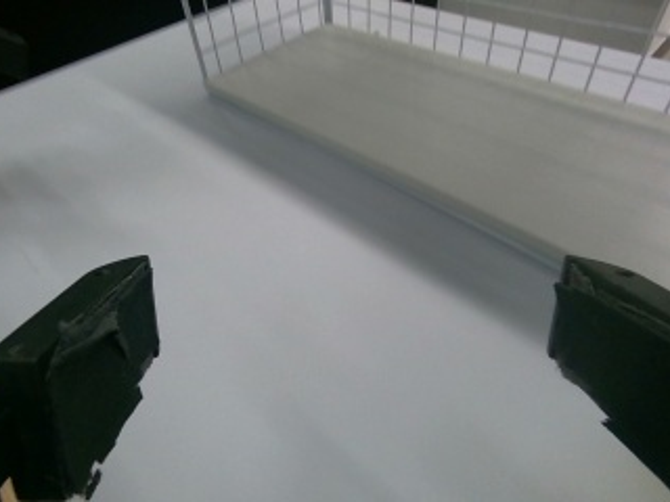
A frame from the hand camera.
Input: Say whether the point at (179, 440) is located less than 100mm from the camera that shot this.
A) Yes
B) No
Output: B) No
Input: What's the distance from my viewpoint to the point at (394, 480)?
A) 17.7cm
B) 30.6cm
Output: A) 17.7cm
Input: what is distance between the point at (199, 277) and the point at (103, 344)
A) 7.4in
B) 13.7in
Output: A) 7.4in
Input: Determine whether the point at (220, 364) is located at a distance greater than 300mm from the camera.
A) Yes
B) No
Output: B) No
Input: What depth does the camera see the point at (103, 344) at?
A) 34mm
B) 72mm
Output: B) 72mm
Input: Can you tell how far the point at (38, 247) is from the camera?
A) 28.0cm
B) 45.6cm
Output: A) 28.0cm
